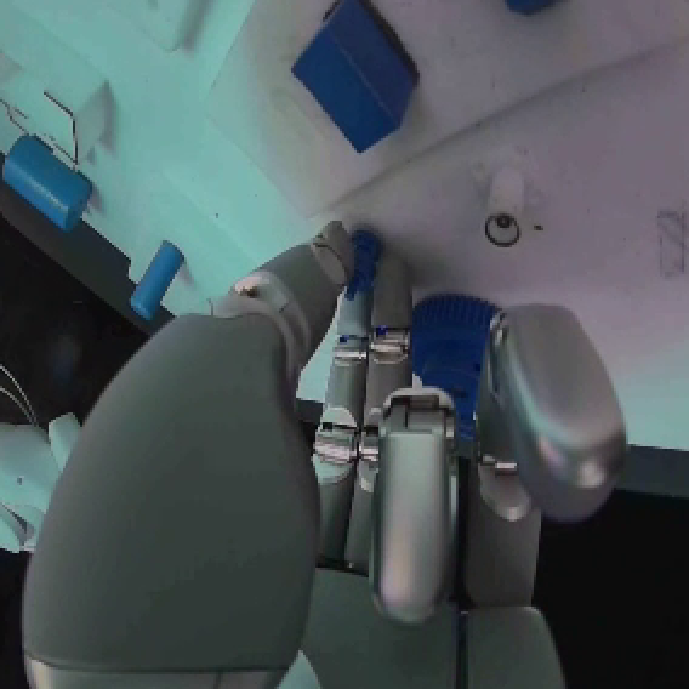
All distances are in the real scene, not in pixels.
The distance of point [377, 23] from point [93, 163] is about 192 millimeters.
The distance separating point [197, 134] and point [115, 234] is roughly 165 millimeters.
From the viewpoint of this photo, point [93, 163] is 159 millimeters away.
Measured from the camera, point [377, 23] is 65 millimeters away.
